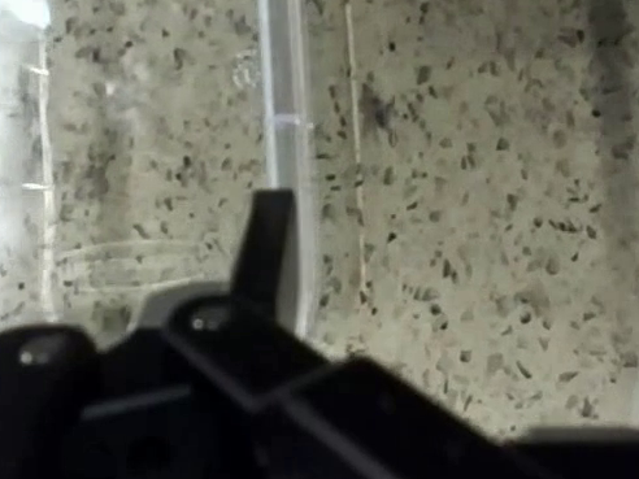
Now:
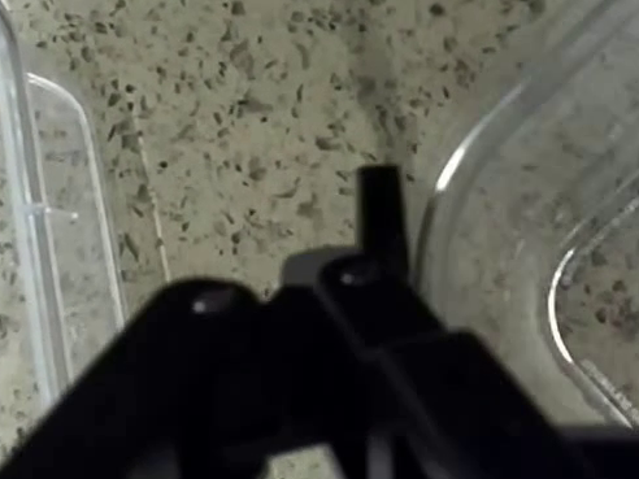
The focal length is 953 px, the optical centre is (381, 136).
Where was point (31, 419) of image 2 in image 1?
[204, 154]
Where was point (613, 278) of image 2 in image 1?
out of view
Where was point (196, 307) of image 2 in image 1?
on the gripper
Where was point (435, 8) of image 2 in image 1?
out of view
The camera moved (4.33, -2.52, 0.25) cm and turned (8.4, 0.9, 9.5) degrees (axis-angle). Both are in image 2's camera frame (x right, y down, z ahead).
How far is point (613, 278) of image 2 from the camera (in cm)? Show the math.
Match in image 1: out of view, so can't triangulate
Estimated depth ≈ 23.1 cm
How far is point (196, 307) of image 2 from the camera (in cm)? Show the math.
Match in image 1: it moves with the camera, so can't triangulate
Estimated depth ≈ 11.6 cm
